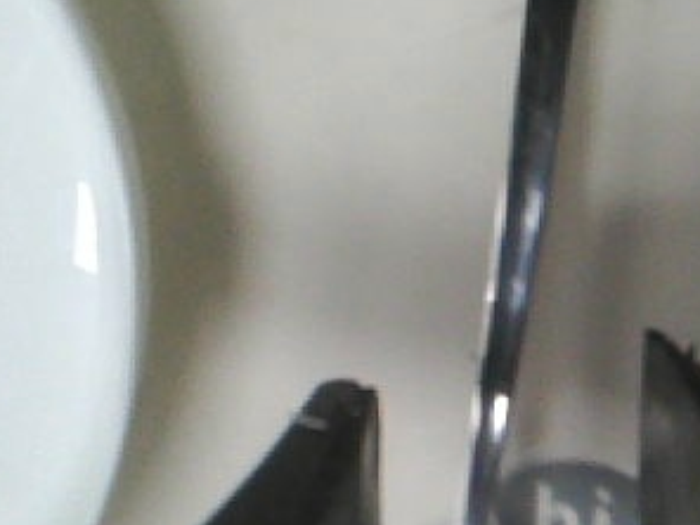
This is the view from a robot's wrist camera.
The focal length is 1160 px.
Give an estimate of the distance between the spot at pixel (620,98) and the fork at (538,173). About 1.6 cm.
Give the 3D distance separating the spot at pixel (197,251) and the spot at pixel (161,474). About 3.5 cm.
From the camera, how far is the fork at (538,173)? About 16.2 cm.
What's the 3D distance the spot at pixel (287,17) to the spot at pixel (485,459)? About 7.0 cm.
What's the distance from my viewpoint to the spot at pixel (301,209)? About 17.3 cm.
